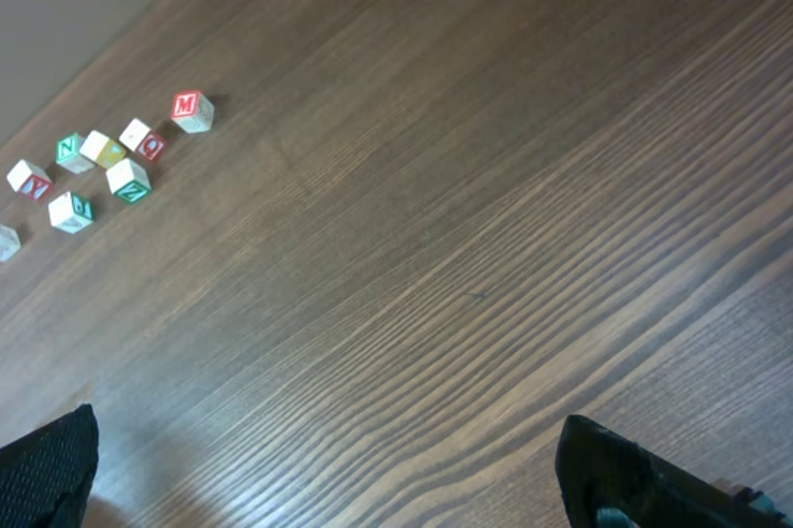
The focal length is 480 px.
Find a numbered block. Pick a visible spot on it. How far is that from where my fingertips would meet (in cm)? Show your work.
Where the fingertips would meet: pixel (326, 437), depth ≈ 9.5 cm
Numbered block: pixel (193, 109), depth ≈ 48.4 cm
Forward = object depth − fingertip depth = 48.4 − 9.5 = 38.9 cm
Right of the fingertips ≈ -13.6 cm
Down from the fingertips ≈ -19.1 cm
Total distance = √(forward² + right² + down²) = √(38.9² + (-13.6)² + (-19.1)²) = 45.4 cm
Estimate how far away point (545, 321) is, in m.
0.349
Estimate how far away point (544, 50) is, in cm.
41.0
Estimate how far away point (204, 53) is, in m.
0.543
